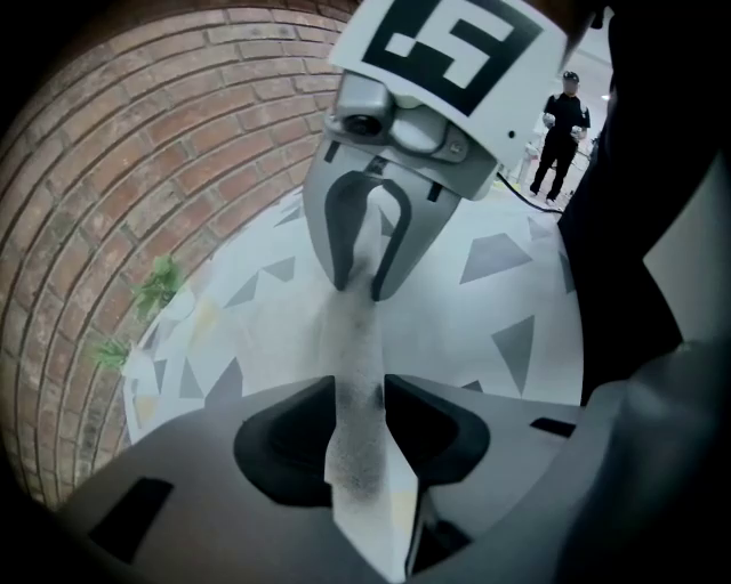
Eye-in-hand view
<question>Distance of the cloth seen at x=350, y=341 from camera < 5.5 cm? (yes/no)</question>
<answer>No.</answer>
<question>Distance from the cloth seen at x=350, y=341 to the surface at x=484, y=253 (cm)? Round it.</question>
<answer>19 cm.</answer>
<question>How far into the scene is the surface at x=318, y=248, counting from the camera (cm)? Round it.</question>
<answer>13 cm.</answer>
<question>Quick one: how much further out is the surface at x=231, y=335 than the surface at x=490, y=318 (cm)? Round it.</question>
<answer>4 cm.</answer>
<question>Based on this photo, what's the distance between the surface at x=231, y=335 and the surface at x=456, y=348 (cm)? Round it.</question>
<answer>25 cm.</answer>
